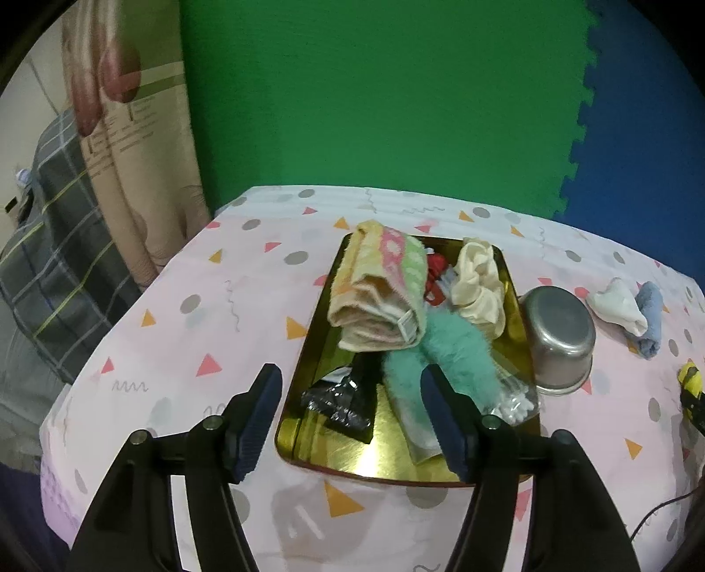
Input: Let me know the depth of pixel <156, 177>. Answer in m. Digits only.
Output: 0.351
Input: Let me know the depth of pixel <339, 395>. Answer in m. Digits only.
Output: 0.172
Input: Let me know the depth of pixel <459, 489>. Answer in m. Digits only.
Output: 0.153
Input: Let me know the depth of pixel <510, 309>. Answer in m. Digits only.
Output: 0.220
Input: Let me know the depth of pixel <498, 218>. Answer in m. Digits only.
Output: 0.387
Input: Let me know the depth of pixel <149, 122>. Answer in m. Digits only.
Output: 0.289
